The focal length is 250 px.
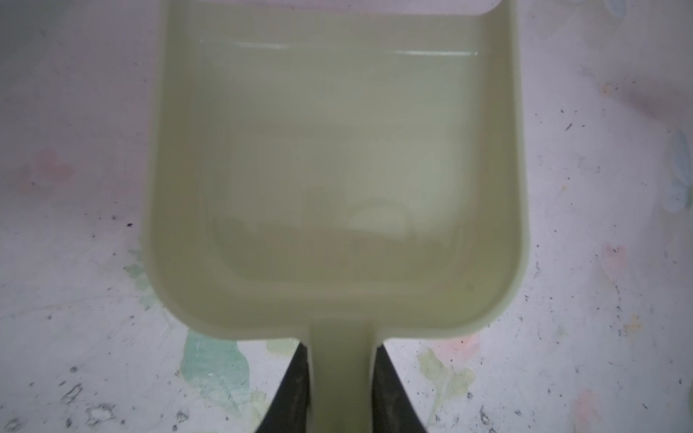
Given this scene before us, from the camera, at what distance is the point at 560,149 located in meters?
0.218

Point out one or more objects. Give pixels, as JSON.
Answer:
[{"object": "pale green dustpan", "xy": [340, 149]}]

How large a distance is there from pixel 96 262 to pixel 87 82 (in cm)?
8.6

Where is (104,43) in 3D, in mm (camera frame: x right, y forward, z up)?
(-125, 124, 83)

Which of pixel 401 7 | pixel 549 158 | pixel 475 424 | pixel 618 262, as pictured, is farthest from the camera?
pixel 618 262

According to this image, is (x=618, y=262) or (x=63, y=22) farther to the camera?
(x=618, y=262)

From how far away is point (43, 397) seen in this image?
0.120m

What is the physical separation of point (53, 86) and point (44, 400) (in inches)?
5.63

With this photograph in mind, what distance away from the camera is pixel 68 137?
0.395ft

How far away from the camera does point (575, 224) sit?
22.4cm

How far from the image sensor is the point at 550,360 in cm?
21.6

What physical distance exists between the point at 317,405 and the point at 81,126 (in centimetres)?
16.3

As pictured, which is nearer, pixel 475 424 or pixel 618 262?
pixel 475 424

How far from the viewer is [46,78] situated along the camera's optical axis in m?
0.118

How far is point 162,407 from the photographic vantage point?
134 mm

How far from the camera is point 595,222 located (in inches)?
9.11

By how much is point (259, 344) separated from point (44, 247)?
4.51 inches

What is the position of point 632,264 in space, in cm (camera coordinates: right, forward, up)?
(27.1, 24.6, -4.2)
